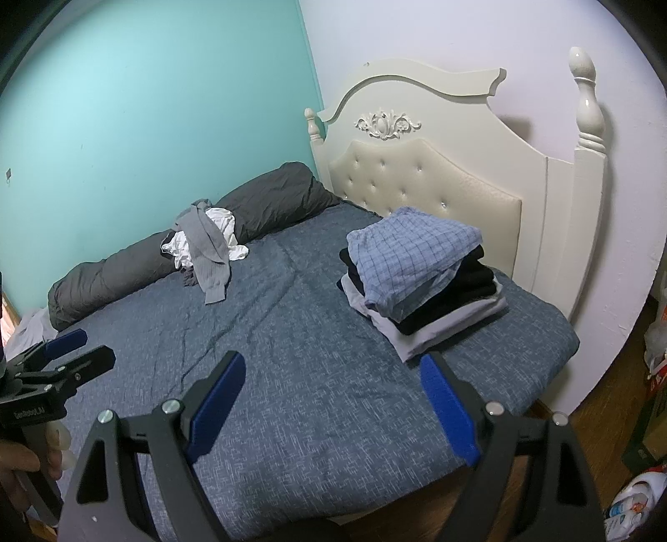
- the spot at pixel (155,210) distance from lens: 1175 millimeters
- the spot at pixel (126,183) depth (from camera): 1025 millimeters
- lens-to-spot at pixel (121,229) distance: 1117 millimeters
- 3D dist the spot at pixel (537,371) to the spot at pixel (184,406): 511 millimeters
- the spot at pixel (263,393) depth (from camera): 482 millimeters
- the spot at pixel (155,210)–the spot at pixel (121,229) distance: 270 millimeters
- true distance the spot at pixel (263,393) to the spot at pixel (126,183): 1426 millimeters
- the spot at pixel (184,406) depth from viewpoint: 76 millimeters
